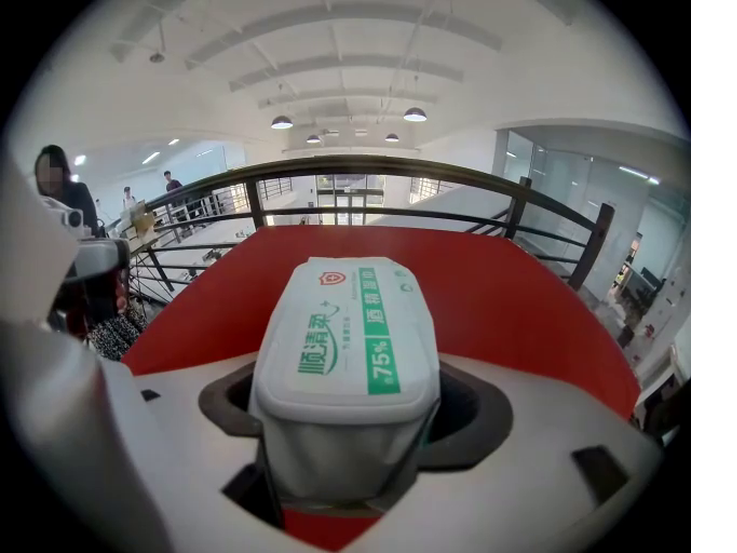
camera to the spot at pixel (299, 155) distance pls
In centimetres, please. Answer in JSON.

{"result_cm": 633.0}

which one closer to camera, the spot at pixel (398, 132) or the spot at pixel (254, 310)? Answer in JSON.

{"result": "spot at pixel (254, 310)"}

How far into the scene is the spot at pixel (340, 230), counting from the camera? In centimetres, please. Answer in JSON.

{"result_cm": 63.4}

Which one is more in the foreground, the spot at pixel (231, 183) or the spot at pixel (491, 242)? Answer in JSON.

{"result": "spot at pixel (491, 242)"}

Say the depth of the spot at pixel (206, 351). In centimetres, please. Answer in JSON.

{"result_cm": 19.9}

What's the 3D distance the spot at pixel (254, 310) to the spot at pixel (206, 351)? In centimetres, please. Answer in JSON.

{"result_cm": 11.4}

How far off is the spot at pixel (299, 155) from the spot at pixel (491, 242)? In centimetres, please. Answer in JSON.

{"result_cm": 819.0}

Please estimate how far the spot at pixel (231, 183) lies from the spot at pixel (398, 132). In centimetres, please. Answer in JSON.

{"result_cm": 790.1}

